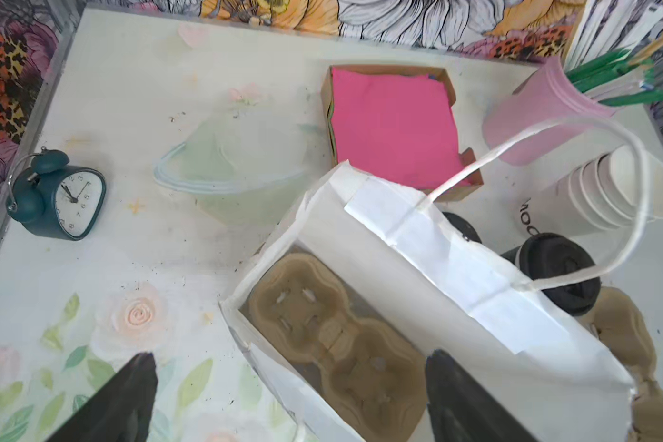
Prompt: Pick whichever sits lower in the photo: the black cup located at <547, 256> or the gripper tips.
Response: the gripper tips

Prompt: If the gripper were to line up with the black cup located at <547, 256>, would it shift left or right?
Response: right

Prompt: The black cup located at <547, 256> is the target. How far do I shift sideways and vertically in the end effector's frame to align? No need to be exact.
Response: right 29 cm / down 14 cm

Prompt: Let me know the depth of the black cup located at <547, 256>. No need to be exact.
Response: about 37 cm

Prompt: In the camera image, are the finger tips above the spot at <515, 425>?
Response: yes

